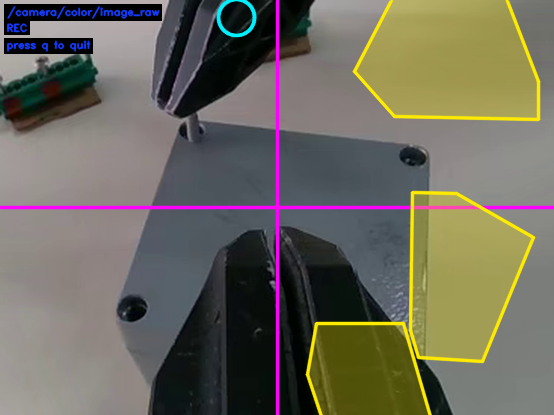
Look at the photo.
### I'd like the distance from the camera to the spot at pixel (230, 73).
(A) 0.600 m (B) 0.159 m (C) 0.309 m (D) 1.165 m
B

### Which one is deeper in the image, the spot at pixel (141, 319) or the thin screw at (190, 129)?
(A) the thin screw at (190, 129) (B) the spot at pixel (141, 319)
A

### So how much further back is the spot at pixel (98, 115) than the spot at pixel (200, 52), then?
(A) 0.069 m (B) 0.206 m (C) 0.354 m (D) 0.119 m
D

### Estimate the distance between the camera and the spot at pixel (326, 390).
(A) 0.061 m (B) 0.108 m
A

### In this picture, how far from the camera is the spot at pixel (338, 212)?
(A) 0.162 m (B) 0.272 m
A

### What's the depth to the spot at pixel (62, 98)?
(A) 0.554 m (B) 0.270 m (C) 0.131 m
B

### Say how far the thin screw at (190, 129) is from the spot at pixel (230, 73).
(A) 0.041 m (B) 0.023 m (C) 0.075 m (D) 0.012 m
B

